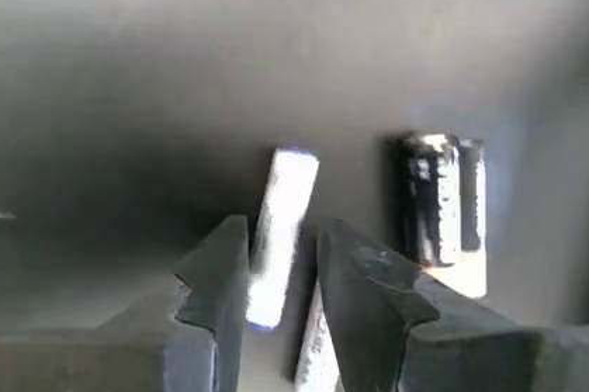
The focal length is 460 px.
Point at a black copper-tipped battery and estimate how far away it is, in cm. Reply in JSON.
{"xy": [432, 148], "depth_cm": 11.0}
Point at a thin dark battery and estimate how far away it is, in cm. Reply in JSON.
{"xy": [473, 163], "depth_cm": 11.5}
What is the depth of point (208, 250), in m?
0.085
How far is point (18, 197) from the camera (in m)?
0.094
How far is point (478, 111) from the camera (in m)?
0.124
